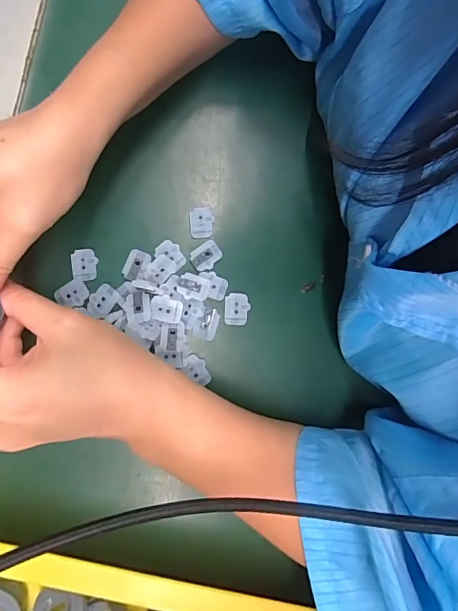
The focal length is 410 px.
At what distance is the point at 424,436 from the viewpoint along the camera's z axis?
0.25 m

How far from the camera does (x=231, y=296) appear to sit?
0.955 ft

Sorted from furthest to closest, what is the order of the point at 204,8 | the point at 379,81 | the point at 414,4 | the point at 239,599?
the point at 239,599, the point at 204,8, the point at 379,81, the point at 414,4

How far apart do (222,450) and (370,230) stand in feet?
0.49

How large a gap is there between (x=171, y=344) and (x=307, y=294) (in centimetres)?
10.3

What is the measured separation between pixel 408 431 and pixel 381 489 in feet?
0.11

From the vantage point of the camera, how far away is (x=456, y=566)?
0.676 ft

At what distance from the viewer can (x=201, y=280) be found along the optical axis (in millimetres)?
283

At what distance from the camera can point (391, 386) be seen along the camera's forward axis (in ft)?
0.84

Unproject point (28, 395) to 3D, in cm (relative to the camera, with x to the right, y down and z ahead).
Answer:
(-9.5, 3.8, 19.9)

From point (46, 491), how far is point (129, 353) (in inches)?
4.76

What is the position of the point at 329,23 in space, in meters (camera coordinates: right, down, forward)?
(0.062, -0.180, 0.230)

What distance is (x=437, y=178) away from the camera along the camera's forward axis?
192 mm

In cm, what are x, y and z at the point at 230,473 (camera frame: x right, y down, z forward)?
(-0.1, 8.1, 23.9)

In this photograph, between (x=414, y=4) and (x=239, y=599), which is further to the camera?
(x=239, y=599)

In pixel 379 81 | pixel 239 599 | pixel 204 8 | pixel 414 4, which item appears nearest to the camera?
pixel 414 4

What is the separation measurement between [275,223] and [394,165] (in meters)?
0.11

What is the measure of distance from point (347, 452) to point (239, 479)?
0.06m

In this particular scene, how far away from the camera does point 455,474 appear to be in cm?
21.2

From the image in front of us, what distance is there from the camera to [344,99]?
22.6 cm

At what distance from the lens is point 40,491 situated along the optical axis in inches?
11.12

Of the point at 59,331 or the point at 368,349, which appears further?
the point at 368,349
